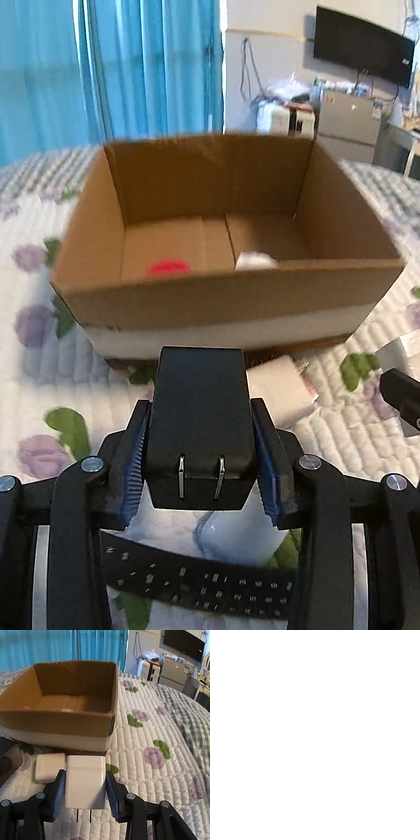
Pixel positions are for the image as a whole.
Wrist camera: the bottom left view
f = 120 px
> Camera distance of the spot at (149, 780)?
17.9 centimeters
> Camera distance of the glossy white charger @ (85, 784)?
9.6 centimeters
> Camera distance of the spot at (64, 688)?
29.7 centimeters
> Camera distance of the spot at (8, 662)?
69.7 centimeters
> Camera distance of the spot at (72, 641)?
152.3 centimeters
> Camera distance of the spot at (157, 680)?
143.3 centimeters
